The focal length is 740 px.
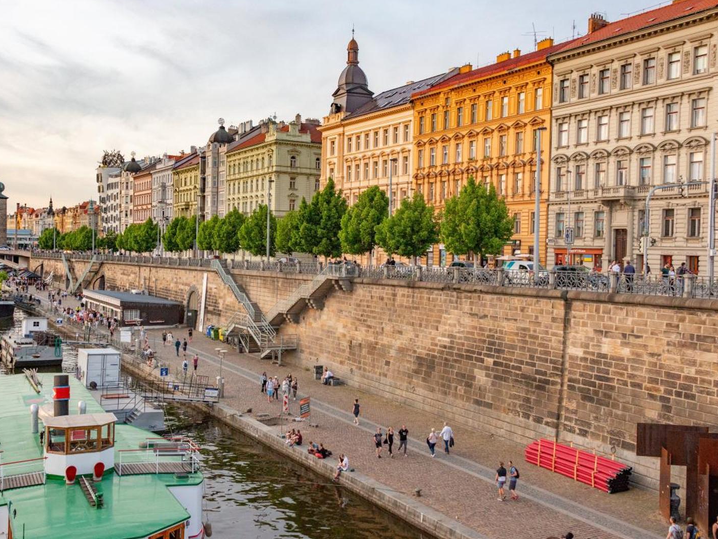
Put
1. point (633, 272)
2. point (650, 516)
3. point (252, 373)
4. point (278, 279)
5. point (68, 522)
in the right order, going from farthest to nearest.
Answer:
point (278, 279) → point (252, 373) → point (633, 272) → point (650, 516) → point (68, 522)

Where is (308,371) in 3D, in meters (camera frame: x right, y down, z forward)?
(-3.34, 6.78, 49.18)

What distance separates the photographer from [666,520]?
899 inches

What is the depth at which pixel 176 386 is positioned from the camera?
137 ft

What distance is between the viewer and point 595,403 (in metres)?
28.5

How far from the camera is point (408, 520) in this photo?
78.0 feet

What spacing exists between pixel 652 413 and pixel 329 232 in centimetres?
3695

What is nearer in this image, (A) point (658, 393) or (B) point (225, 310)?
(A) point (658, 393)

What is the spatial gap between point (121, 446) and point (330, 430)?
1302 cm

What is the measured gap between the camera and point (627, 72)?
47697 mm

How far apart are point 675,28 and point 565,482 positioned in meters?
30.0

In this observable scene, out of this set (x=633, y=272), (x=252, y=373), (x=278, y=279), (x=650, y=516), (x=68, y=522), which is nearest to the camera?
(x=68, y=522)

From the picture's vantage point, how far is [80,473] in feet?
60.2

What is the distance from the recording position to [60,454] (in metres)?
18.3

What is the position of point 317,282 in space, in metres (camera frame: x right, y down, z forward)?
(-2.68, 0.82, 48.20)

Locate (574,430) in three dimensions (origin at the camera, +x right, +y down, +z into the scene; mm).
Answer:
(8339, 6246, 29196)

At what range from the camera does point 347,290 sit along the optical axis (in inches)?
1814

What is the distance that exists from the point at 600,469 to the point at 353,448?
9.80m

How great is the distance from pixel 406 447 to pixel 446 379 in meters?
6.45

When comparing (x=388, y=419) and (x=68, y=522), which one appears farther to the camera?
(x=388, y=419)

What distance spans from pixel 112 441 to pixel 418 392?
71.0 ft

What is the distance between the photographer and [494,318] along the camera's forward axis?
34.2m

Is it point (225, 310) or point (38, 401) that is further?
point (225, 310)
